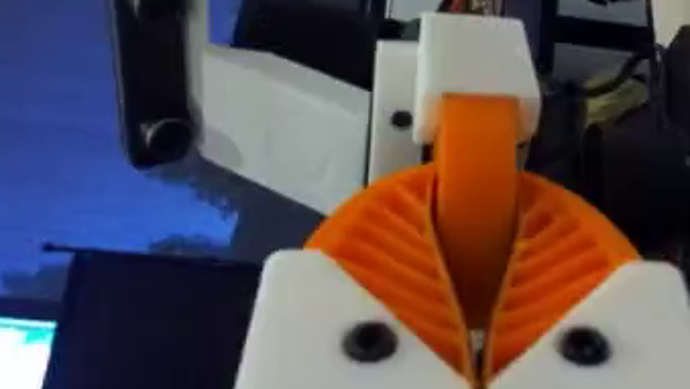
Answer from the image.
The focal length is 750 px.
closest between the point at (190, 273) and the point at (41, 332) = point at (190, 273)
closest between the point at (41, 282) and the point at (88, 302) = point at (88, 302)
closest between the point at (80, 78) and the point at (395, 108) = point at (395, 108)
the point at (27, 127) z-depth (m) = 2.53
